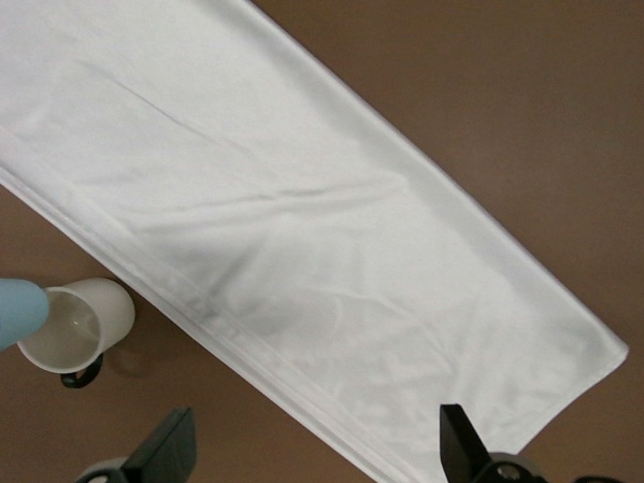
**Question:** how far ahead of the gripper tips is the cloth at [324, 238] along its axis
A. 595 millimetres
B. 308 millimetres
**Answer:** B. 308 millimetres

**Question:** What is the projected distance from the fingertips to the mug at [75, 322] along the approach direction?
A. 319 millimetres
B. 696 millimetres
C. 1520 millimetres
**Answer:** A. 319 millimetres

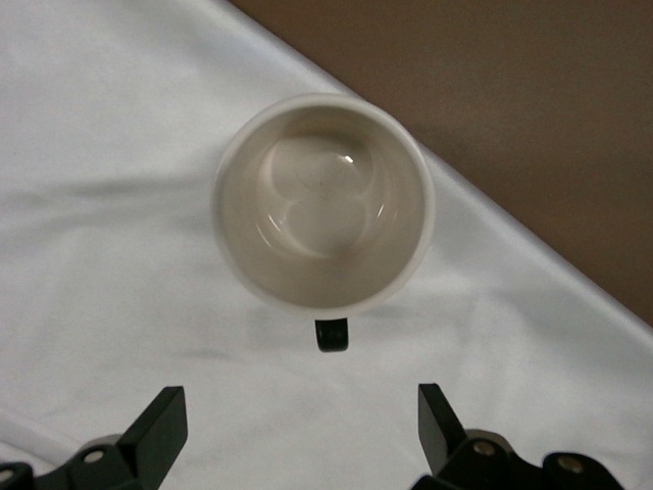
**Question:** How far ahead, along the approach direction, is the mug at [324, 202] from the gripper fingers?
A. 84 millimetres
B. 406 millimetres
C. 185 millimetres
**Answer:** A. 84 millimetres

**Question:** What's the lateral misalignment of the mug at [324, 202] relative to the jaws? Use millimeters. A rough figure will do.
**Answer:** right: 9 millimetres

